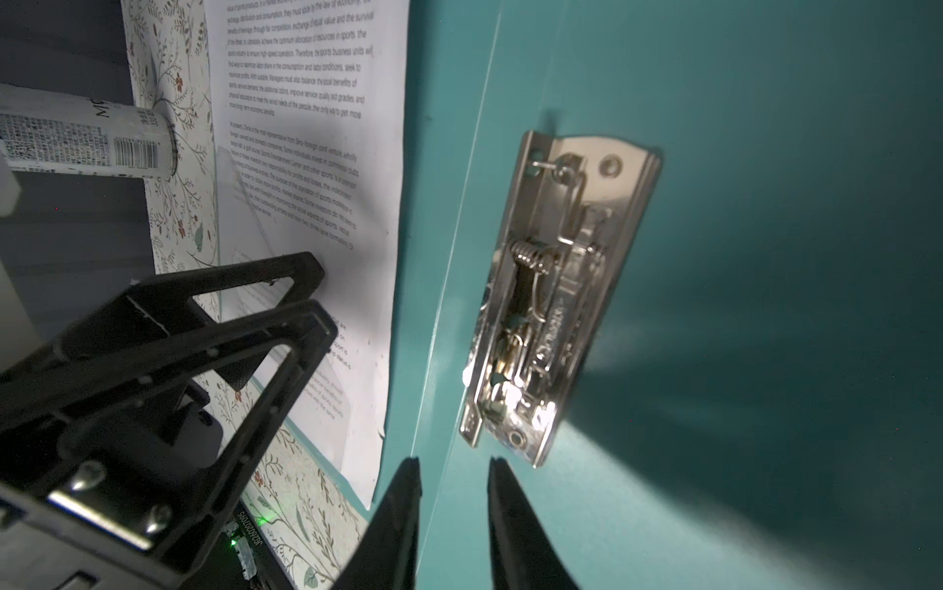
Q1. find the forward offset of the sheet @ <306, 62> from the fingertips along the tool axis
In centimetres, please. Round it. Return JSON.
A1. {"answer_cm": 13}

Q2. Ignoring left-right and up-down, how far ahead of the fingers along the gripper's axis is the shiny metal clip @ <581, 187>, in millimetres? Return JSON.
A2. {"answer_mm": 32}

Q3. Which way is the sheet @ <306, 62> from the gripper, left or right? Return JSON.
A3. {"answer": "left"}

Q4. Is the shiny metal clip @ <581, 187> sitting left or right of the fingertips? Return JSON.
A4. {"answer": "right"}

